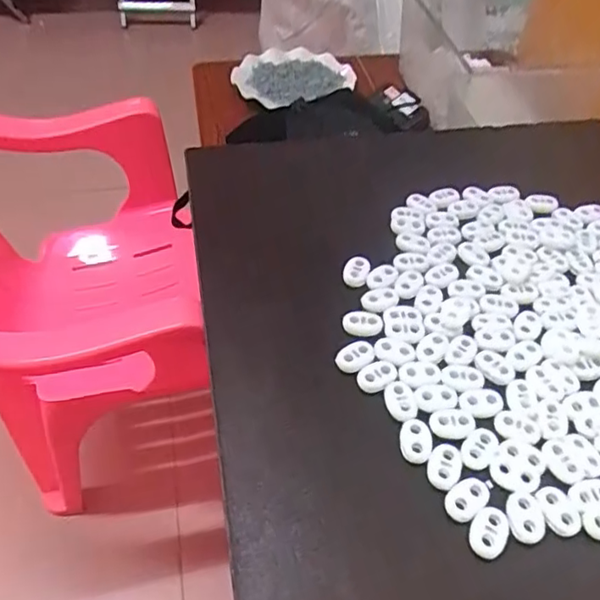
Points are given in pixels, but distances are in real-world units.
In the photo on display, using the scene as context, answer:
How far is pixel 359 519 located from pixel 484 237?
8.11 inches

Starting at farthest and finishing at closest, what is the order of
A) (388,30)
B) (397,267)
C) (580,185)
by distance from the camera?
(388,30) > (580,185) > (397,267)

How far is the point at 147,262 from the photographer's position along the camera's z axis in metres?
1.044

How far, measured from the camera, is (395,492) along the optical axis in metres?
0.280

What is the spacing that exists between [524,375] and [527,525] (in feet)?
0.273

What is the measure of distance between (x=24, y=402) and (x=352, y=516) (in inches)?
29.86

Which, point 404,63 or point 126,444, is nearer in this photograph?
point 404,63

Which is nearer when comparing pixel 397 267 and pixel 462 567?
pixel 462 567

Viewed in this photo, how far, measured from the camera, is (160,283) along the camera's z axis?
1.028 metres

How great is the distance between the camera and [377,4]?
123.7cm

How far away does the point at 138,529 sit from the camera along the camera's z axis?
1.028 m

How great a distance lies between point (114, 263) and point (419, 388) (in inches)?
33.27

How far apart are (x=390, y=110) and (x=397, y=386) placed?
61.9 centimetres

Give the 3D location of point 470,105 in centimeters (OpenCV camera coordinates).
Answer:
(21.1, -24.0, 73.5)

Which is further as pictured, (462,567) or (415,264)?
(415,264)

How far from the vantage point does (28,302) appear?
3.358 ft

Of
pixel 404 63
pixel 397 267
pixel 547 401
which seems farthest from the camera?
pixel 404 63

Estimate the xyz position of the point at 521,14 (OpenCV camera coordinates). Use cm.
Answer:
(41.0, -52.8, 110.1)

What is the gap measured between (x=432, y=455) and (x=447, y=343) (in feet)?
0.228

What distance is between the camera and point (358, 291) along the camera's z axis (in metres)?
0.355

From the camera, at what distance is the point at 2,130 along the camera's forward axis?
94.4 cm

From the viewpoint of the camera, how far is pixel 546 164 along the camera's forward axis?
535 mm

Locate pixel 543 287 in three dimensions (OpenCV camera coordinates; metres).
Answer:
(0.147, -0.007, 0.359)
